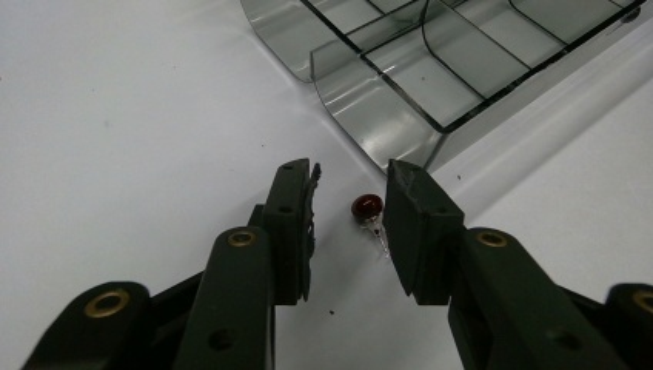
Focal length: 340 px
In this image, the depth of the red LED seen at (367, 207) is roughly 4.7 in.
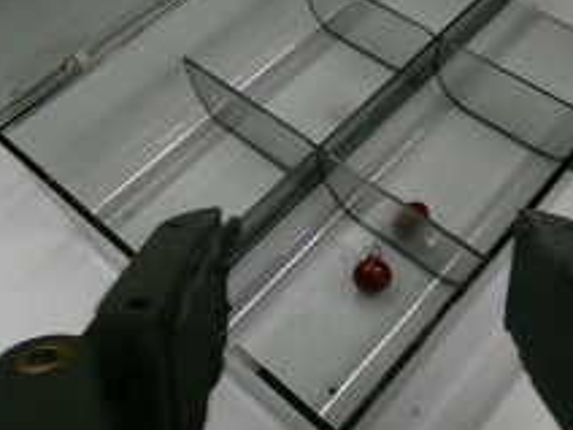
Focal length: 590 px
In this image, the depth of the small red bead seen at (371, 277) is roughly 6.6 in.
